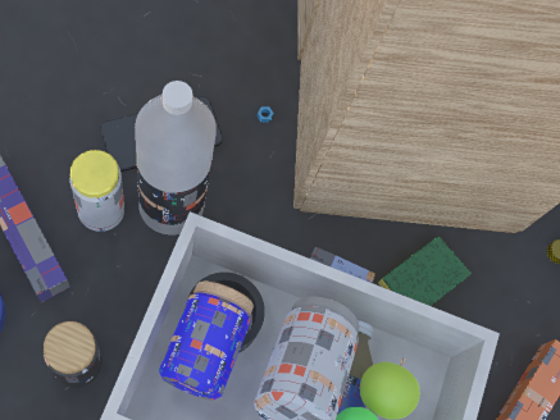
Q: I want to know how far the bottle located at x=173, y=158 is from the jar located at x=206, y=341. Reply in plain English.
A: About 21.0 cm, straight-line.
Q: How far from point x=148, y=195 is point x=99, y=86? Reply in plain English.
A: My estimate is 24.9 cm.
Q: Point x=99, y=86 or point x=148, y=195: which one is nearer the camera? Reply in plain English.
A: Point x=148, y=195 is closer.
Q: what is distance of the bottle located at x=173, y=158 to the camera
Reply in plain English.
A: About 86.3 cm.
